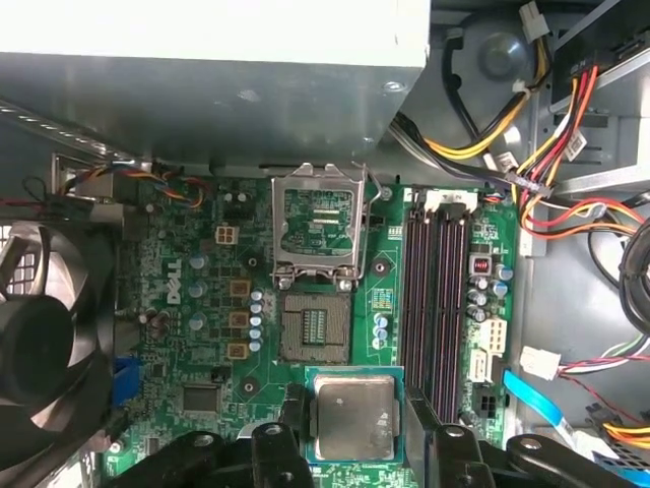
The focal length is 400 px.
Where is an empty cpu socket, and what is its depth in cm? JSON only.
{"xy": [317, 325], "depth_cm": 23.6}
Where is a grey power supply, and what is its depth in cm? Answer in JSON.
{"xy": [204, 71], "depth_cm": 10.2}
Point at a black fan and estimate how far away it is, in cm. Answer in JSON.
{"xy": [46, 325], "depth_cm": 14.2}
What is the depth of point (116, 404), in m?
0.216
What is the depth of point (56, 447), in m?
0.157
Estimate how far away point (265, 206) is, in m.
0.236
